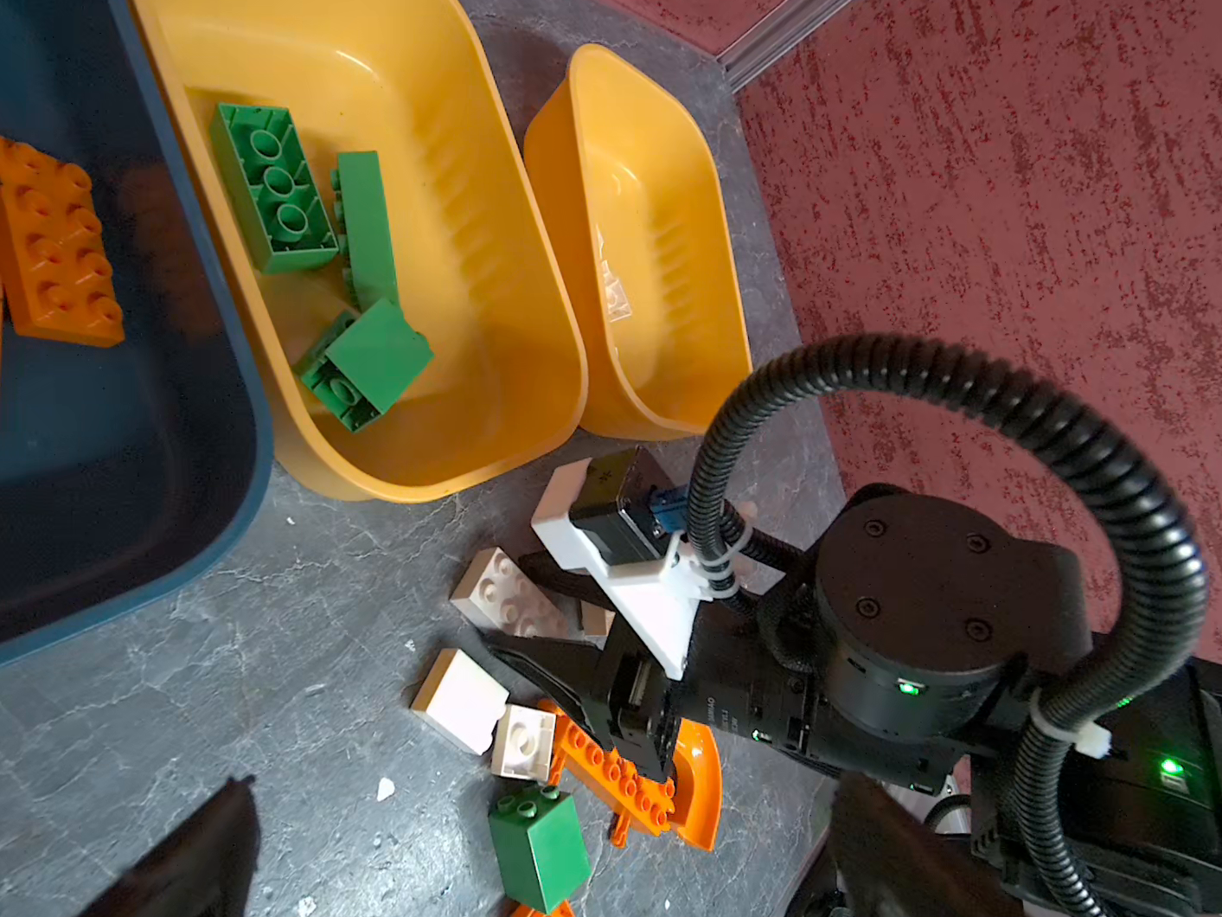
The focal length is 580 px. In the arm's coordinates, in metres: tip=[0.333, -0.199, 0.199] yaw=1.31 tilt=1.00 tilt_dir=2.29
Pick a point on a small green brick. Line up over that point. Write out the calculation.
Small green brick: at (364, 362)
Spot straight below the gripper: (234, 730)
Error right in the image ≈ 0.014 m
Error up in the image ≈ 0.131 m
Image right, in the arm's axes = (cos(yaw), sin(yaw)) = (cos(1.31), sin(1.31)) = (0.258, 0.966)
Image up, in the arm's axes = (-sin(yaw), cos(yaw)) = (-0.966, 0.258)
Move = error right × image right + error up × image up = 0.014 × (0.258, 0.966) + 0.131 × (-0.966, 0.258) = (-0.123, 0.047) m
New position = tip + move = (0.333, -0.199) + (-0.123, 0.047) = (0.210, -0.152) m
Distance to move = √((-0.123)² + 0.047²) = 0.132 m
Already lined up (within 0.02 m)? 0.132 ≥ 0.02, so no
